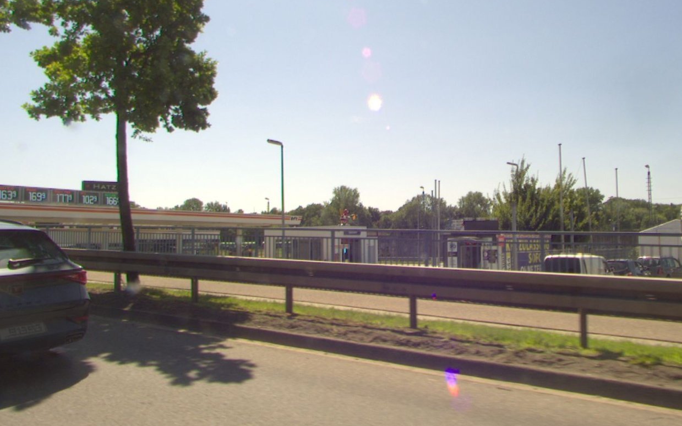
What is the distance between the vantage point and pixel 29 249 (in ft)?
17.4

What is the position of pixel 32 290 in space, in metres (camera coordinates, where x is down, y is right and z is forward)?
(0.64, -2.62, 5.00)

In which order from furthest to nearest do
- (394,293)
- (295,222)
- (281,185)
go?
(295,222)
(281,185)
(394,293)

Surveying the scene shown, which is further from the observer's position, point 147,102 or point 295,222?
point 295,222

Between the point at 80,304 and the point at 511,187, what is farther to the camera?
the point at 511,187

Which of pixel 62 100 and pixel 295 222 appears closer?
pixel 62 100

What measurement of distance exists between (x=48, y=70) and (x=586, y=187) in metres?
24.8

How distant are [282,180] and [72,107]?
13.8m

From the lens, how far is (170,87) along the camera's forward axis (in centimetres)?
972

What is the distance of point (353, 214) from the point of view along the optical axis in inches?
2448

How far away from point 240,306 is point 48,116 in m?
5.58

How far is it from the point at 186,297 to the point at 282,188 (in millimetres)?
15237

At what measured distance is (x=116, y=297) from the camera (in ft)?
29.7

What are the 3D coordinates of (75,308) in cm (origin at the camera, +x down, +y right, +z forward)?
(82, -236, 522)

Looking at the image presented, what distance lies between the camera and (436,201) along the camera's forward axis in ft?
81.1

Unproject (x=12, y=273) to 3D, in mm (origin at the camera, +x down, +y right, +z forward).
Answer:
(487, -2741, 4940)

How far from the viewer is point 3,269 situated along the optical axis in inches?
196

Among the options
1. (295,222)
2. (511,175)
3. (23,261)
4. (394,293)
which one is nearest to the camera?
(23,261)

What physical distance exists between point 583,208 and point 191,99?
28.3m

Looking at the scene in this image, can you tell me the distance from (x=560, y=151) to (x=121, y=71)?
19.7 meters

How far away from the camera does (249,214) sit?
5195cm

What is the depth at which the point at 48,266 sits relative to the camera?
17.1 ft

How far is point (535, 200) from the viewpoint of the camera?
27659mm
